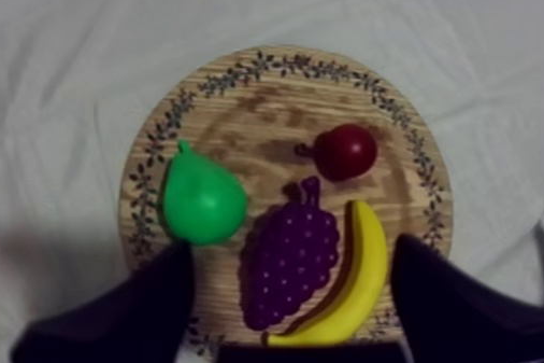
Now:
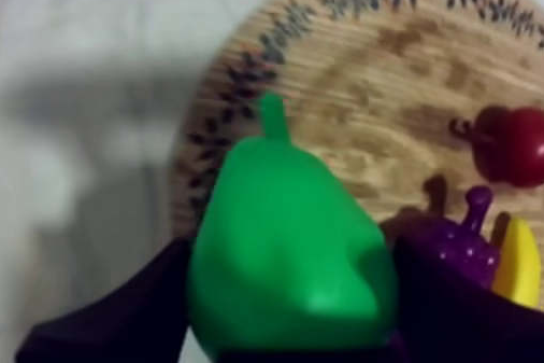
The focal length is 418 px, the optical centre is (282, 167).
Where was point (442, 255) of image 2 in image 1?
[289, 221]
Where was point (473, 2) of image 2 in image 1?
[300, 69]
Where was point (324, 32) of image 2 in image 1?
[202, 106]
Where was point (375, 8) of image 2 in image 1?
[233, 86]
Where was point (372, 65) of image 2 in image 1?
[235, 121]
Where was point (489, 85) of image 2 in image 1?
[320, 119]
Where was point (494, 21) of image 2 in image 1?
[316, 77]
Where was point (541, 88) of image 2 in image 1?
[362, 113]
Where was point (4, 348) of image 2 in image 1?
[12, 346]
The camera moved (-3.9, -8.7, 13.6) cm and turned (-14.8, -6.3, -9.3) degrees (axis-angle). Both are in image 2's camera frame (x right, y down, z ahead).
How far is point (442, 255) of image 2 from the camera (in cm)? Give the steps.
Same point in image 1: (289, 221)
Lens distortion: too large to triangulate
Depth by eye ~ 20.4 cm
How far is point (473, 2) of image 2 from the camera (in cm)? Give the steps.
Same point in image 1: (300, 69)
Lens distortion: too large to triangulate
Depth by eye ~ 23.4 cm
